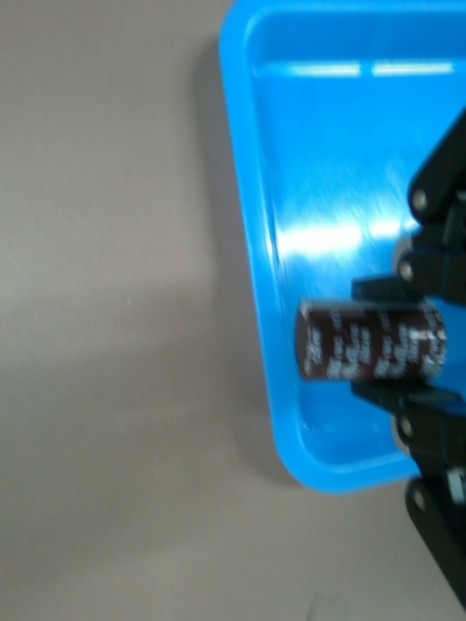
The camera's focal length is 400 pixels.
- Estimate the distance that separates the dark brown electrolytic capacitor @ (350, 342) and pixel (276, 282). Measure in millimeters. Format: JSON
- {"result_mm": 75}
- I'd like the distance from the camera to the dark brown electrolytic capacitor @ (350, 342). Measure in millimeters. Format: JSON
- {"result_mm": 130}
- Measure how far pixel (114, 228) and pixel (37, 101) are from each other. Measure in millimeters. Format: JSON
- {"result_mm": 76}
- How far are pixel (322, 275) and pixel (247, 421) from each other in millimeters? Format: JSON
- {"result_mm": 95}
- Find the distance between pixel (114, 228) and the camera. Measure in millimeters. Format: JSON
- {"result_mm": 217}
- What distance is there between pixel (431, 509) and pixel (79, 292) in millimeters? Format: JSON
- {"result_mm": 183}
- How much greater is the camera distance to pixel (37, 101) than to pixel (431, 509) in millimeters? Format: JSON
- {"result_mm": 108}
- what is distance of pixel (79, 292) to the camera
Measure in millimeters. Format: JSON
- {"result_mm": 213}
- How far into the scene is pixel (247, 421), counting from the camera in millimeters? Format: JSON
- {"result_mm": 227}
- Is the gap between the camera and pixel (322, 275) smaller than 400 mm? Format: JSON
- {"result": true}
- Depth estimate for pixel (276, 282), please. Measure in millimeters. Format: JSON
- {"result_mm": 199}
